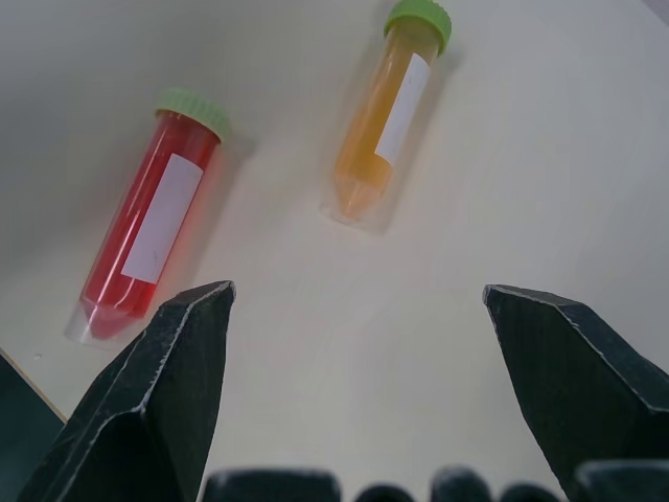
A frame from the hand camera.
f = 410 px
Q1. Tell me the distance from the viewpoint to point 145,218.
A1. 0.180 m.

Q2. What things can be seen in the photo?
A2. Two capped tubes, a pale tabletop, gripper jaws

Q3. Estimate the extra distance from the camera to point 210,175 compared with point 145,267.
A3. 0.030 m.

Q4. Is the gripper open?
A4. Yes, it's open.

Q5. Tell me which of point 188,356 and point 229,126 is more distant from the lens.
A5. Point 229,126.

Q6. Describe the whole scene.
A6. Two clear tubes with green caps and white labels lie on a pale surface, one looking red and the other orange-yellow. The dark, worn jaws of a gripper are open at the lower left and right. Neither tube is held between them.

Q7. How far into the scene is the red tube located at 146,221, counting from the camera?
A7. 0.180 m.

